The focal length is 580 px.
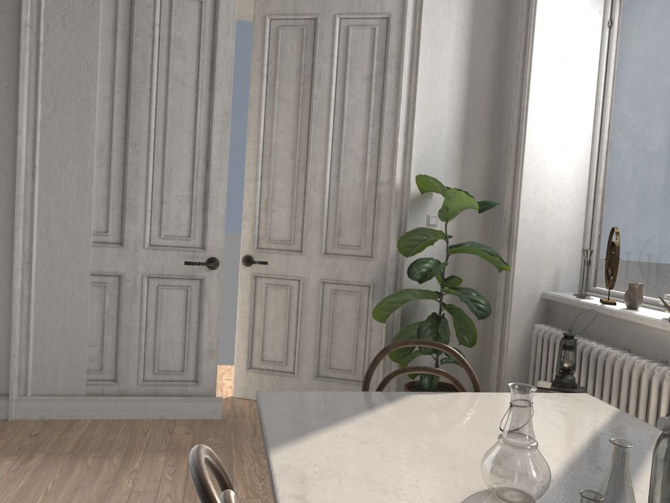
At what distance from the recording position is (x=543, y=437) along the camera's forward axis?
1.49 meters

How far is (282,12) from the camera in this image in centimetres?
395

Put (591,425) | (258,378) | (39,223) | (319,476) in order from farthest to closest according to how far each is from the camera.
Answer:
(258,378) → (39,223) → (591,425) → (319,476)

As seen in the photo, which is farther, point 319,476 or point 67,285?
point 67,285

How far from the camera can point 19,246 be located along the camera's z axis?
3400 mm

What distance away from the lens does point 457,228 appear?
3.94 meters

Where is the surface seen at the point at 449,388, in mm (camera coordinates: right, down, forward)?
(735, 851, 3737)

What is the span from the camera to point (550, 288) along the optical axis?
3695 millimetres

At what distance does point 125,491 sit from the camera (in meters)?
2.67

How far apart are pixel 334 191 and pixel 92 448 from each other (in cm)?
213

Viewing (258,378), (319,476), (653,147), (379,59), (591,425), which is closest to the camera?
(319,476)

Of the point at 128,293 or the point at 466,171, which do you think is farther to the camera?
the point at 466,171

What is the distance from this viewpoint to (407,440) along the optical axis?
4.61ft

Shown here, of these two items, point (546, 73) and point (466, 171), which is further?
point (466, 171)

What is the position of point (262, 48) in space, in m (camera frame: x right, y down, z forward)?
(-0.50, -1.43, 3.99)

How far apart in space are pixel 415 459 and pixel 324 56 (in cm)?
317

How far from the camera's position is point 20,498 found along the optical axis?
8.37 feet

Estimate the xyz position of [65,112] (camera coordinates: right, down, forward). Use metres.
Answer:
(-1.59, -0.85, 3.42)

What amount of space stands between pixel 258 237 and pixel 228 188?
135 ft

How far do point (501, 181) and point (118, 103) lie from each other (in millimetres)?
2487

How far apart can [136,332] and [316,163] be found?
1.60m

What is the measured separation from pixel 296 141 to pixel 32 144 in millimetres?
1622

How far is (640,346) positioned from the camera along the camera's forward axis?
2904mm
